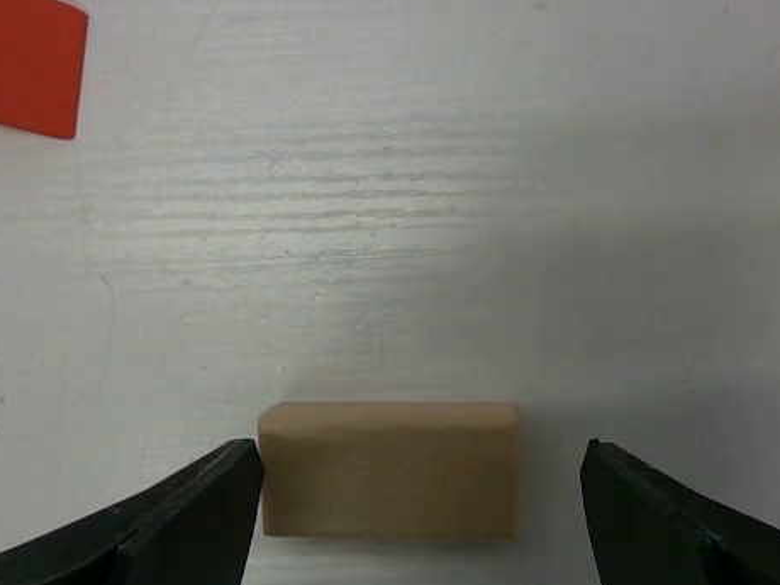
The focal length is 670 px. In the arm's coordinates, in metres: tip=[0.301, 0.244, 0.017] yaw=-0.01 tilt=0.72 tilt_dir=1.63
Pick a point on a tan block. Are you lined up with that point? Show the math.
Tan block: at (389, 468)
Spot straight below the gripper: (418, 456)
Offset right in the picture ≈ -0.006 m
Offset up in the picture ≈ -0.002 m
Picture right, in the arm's axes = (cos(yaw), sin(yaw)) = (cos(-0.01), sin(-0.01)) = (1.000, -0.010)
Picture up, in the arm's axes = (-sin(yaw), cos(yaw)) = (0.010, 1.000)
Move = offset right × picture right + offset up × picture up = -0.006 × (1.000, -0.010) + (-0.002) × (0.010, 1.000) = (-0.006, -0.002) m
Target = tip + move = (0.301, 0.244) + (-0.006, -0.002) = (0.295, 0.242) m
Distance to move = √((-0.006)² + (-0.002)²) = 0.006 m
Lined up (within 0.02 m)? 0.006 < 0.02, so yes
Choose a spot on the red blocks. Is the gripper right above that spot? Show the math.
Red blocks: at (4, 48)
Spot straight below the gripper: (418, 456)
Offset right in the picture ≈ -0.091 m
Offset up in the picture ≈ 0.090 m
Picture right, in the arm's axes = (cos(yaw), sin(yaw)) = (cos(-0.01), sin(-0.01)) = (1.000, -0.010)
Picture up, in the arm's axes = (-sin(yaw), cos(yaw)) = (0.010, 1.000)
Move = offset right × picture right + offset up × picture up = -0.091 × (1.000, -0.010) + 0.090 × (0.010, 1.000) = (-0.090, 0.091) m
Target = tip + move = (0.301, 0.244) + (-0.090, 0.091) = (0.211, 0.335) m
Distance to move = √((-0.090)² + 0.091²) = 0.128 m
Lined up (within 0.02 m)? 0.128 ≥ 0.02, so no
